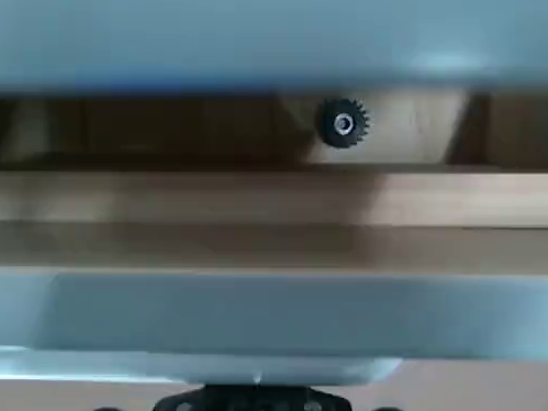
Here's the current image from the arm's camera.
**Compute the depth of the spot at pixel (1, 391) in camera coordinates. [cm]**
42.3 centimetres

**depth from camera for the spot at pixel (403, 402)
[cm]**
38.9 centimetres

**What depth does the camera see the spot at pixel (446, 408) at? [cm]**
38.7 centimetres

**Camera distance of the spot at pixel (435, 401)? [cm]**
38.7 centimetres

**I'd like the distance from the camera to the spot at pixel (537, 370). [cm]**
37.3 centimetres

